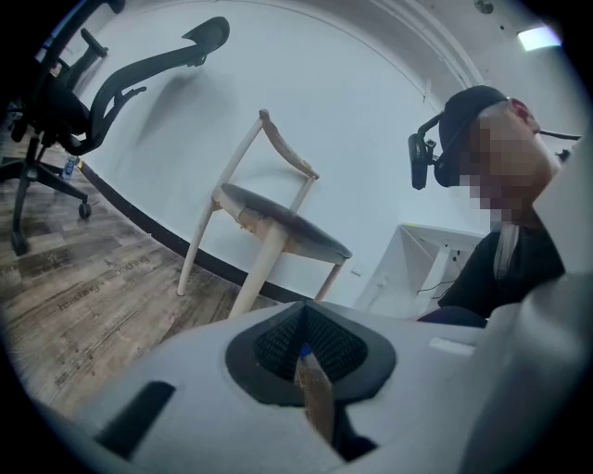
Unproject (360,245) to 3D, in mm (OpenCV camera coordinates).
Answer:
(360, 59, 778)

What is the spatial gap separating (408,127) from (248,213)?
1313 millimetres

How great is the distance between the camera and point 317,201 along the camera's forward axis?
68.9 centimetres

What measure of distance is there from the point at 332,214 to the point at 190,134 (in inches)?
33.62

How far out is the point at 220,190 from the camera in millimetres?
327

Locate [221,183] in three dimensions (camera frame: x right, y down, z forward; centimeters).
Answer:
(-22.2, -14.9, 35.6)

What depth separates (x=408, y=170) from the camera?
779 mm

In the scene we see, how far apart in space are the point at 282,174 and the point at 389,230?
0.735 meters

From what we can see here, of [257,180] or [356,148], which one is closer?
[257,180]

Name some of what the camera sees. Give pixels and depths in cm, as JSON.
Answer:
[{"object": "chair", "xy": [270, 222], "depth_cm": 18.9}]

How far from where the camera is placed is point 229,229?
2.048 ft

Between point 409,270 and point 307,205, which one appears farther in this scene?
point 409,270

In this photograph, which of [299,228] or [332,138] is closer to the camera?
[299,228]

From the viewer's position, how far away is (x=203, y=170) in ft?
1.826

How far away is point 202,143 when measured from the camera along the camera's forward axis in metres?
0.532

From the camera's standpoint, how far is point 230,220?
2.032ft

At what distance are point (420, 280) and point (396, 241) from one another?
1.263 ft

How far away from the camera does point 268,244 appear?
189mm
